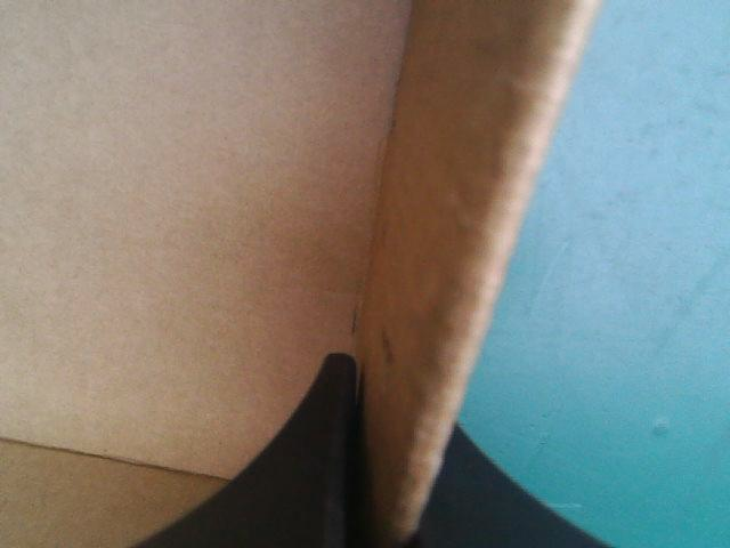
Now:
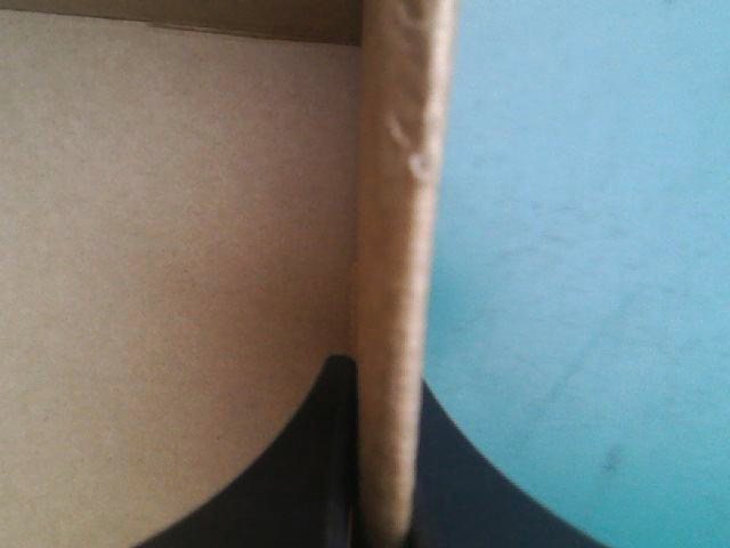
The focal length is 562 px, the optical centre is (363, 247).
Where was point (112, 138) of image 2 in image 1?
out of view
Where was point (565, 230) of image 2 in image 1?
out of view
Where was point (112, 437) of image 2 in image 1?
[259, 313]
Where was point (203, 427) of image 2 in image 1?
[350, 306]
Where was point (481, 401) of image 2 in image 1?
[649, 288]
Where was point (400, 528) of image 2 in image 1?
on the gripper
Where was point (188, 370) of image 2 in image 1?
[336, 246]
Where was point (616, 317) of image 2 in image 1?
out of view
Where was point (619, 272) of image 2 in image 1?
out of view
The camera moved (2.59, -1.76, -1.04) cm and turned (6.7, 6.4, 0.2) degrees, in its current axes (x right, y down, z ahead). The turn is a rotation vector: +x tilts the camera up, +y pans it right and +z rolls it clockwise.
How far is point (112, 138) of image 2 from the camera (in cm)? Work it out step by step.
In image 1: out of view, so can't triangulate
Depth by eye ≈ 14.8 cm
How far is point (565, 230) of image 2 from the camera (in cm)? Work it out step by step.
In image 1: out of view, so can't triangulate
Depth by eye ≈ 17.2 cm
